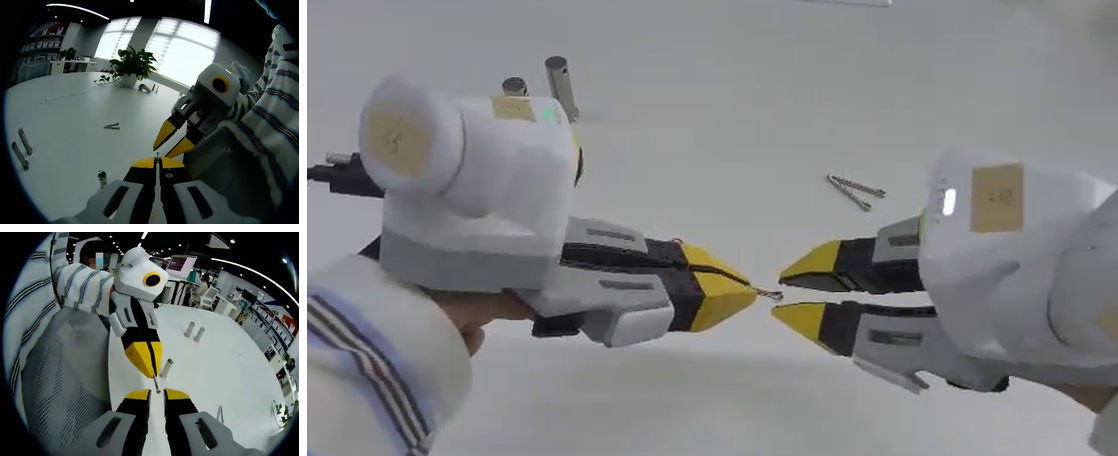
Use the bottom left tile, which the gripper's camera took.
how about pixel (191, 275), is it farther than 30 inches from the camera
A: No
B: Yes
B

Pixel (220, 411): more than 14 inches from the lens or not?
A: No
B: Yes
A

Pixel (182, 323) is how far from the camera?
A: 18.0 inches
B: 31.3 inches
A

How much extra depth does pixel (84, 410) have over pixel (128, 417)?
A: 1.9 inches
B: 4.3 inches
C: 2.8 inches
C

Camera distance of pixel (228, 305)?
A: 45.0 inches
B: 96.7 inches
B

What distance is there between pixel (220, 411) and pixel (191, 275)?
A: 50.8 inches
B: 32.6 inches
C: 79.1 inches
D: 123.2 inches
C

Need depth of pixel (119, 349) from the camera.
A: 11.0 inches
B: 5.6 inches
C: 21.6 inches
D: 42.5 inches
A

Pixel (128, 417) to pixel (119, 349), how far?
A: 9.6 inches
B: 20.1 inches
A

